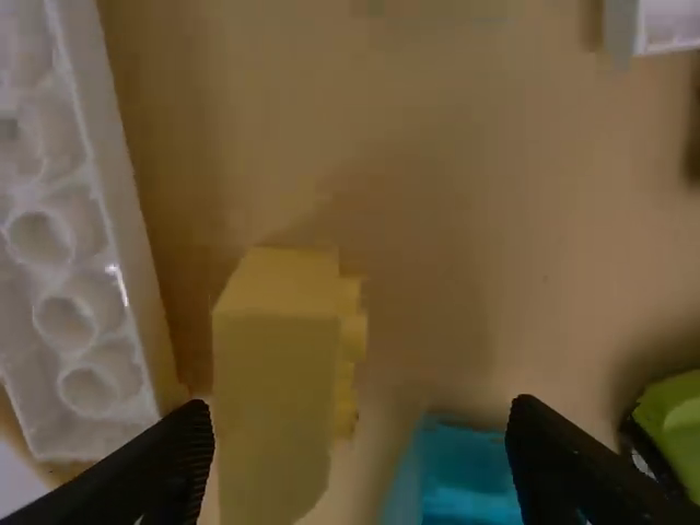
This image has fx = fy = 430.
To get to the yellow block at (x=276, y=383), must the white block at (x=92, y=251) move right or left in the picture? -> Right.
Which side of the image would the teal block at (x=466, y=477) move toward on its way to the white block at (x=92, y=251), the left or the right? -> Left.
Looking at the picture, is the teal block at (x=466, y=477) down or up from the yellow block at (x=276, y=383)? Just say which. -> Down.
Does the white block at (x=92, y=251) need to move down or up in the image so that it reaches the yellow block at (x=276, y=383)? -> Down.
